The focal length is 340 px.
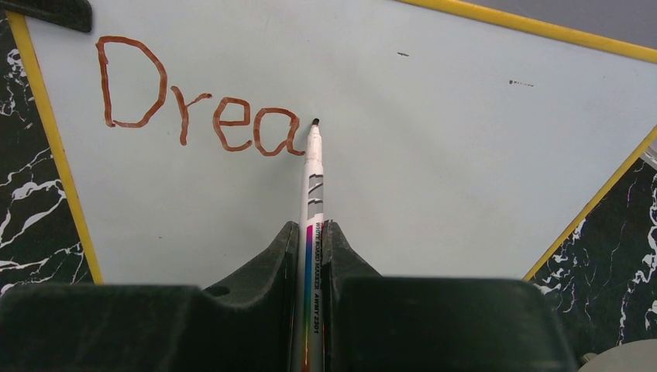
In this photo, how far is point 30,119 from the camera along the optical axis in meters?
0.319

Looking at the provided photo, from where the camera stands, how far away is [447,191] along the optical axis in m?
0.225

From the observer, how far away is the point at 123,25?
152 mm

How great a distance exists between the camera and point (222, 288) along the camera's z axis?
0.078 m

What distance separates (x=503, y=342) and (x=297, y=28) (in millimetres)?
160

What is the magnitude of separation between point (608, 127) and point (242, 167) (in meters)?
0.225

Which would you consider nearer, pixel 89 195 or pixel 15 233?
pixel 89 195

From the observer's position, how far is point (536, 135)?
203 mm

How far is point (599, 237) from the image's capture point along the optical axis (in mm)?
446

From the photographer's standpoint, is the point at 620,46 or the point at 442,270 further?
the point at 442,270

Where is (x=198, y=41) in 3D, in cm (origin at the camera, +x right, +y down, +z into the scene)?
(-6.2, -7.0, 15.9)

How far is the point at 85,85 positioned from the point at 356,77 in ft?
0.451

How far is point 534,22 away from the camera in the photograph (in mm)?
165

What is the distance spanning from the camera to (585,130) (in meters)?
0.204

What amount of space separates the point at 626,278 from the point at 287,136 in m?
0.508

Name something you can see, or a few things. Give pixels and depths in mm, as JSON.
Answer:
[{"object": "flat yellow-rimmed whiteboard", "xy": [448, 170], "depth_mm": 214}, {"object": "slim white marker", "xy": [312, 178], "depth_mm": 154}]

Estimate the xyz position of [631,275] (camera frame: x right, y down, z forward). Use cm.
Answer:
(40.4, 11.5, 44.3)

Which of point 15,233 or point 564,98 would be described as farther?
point 15,233
